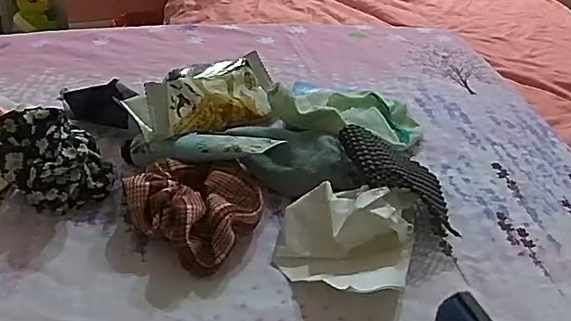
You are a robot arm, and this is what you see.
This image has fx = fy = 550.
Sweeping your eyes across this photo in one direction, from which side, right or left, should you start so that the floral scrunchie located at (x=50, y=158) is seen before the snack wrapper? left
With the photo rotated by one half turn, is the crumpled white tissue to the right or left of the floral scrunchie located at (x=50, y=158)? left
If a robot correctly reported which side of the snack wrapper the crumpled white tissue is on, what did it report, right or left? right
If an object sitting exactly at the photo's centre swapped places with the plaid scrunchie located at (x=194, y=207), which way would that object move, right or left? left
